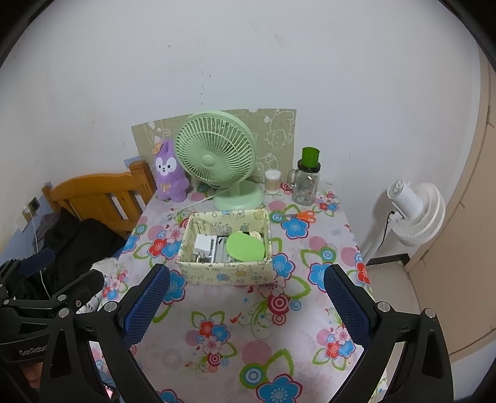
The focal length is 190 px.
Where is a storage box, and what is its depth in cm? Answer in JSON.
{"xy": [216, 223], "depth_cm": 48.0}
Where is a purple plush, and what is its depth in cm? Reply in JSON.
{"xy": [173, 182], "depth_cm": 62.3}
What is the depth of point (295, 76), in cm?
46.0
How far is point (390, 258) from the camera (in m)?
1.116
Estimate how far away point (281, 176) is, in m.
0.707
